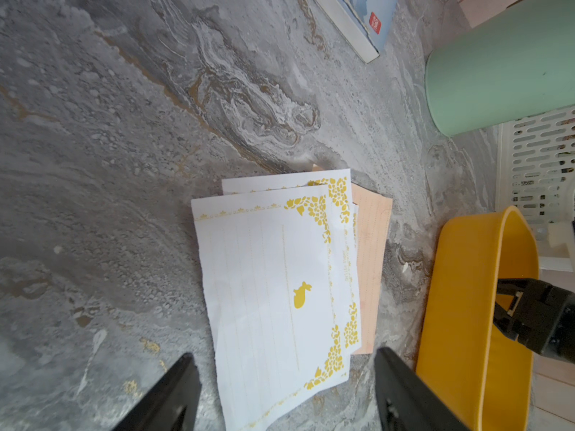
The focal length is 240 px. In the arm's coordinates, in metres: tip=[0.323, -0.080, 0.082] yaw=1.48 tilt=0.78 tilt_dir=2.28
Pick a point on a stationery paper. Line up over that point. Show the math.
Stationery paper: pixel (265, 239)
Where the gripper would land: (230, 317)
Gap right in the picture ≈ 0.022 m
Gap up in the picture ≈ 0.043 m
Picture right, in the arm's axes = (cos(yaw), sin(yaw)) = (cos(1.48), sin(1.48)) = (0.091, 0.996)
Picture up, in the arm's axes = (-sin(yaw), cos(yaw)) = (-0.996, 0.091)
Move = gap right × picture right + gap up × picture up = 0.022 × (0.091, 0.996) + 0.043 × (-0.996, 0.091) = (-0.041, 0.026) m
Target = tip + move = (0.323, -0.080) + (-0.041, 0.026) = (0.282, -0.054) m
Length of the move = √((-0.041)² + 0.026²) = 0.049 m
Already lined up (within 0.02 m)? 0.049 ≥ 0.02, so no
